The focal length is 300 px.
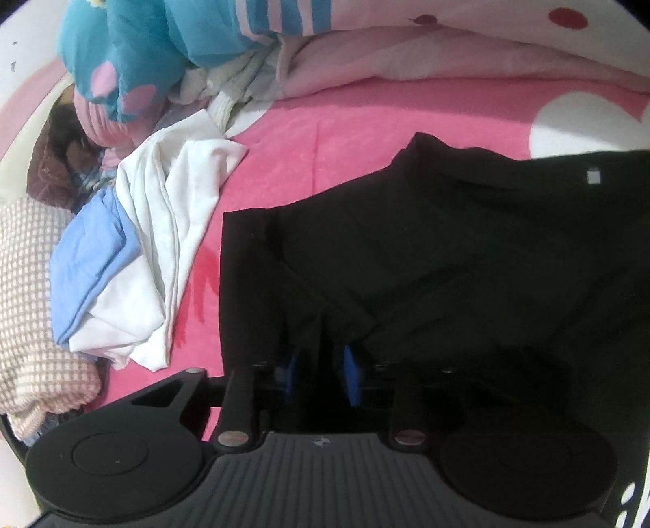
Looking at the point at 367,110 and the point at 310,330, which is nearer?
the point at 310,330

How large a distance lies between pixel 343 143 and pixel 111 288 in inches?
9.76

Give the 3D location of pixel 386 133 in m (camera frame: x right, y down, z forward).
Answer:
(0.044, -0.100, 0.192)

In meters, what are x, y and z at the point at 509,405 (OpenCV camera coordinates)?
(0.047, 0.032, 0.062)

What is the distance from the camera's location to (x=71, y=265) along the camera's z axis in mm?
242

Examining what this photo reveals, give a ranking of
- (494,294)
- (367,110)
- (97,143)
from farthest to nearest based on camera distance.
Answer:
(97,143), (367,110), (494,294)

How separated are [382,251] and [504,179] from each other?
76mm

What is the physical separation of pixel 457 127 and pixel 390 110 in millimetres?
55

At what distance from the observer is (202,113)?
267 mm

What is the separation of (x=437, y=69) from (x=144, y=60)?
0.32 meters

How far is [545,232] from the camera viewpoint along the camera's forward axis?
0.375ft

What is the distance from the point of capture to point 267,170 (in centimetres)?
24.9

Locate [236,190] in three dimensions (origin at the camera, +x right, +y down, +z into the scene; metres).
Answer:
(-0.080, -0.081, 0.264)

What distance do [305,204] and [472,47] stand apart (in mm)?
164

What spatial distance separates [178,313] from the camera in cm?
25.7

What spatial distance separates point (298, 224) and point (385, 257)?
65mm

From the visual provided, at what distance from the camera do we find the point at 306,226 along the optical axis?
0.626 ft

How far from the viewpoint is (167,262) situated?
0.26 m

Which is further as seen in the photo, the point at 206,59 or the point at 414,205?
the point at 206,59

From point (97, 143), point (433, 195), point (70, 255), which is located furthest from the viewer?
point (97, 143)

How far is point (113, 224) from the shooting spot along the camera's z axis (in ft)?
0.79

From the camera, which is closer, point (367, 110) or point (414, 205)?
point (414, 205)

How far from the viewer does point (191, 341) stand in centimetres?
23.4
